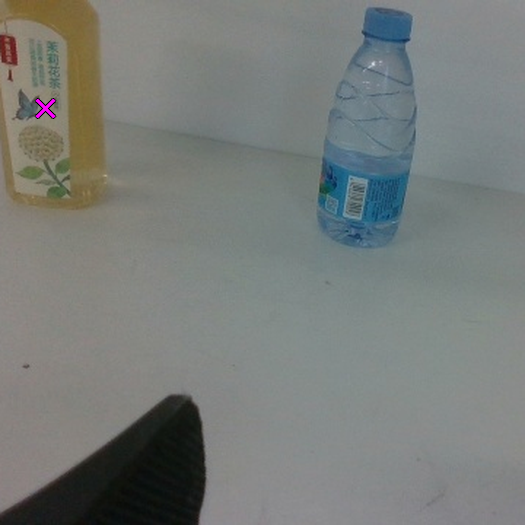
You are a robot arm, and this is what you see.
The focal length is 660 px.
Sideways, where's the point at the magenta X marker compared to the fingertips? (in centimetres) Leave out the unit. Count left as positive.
21.5
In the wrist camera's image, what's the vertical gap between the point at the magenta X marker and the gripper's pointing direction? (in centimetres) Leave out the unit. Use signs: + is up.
1.5
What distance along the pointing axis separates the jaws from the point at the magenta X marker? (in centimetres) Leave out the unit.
33.9
